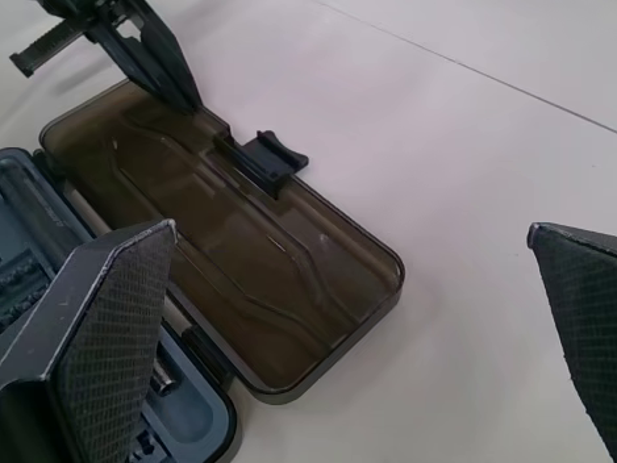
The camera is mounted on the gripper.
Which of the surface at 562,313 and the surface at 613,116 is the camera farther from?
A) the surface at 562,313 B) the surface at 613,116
B
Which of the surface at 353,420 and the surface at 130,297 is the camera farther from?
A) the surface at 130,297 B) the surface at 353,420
B
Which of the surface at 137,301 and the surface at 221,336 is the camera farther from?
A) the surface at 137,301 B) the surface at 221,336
B
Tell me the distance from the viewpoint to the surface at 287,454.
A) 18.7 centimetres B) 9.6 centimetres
A
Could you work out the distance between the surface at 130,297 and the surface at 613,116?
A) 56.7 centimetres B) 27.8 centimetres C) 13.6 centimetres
B
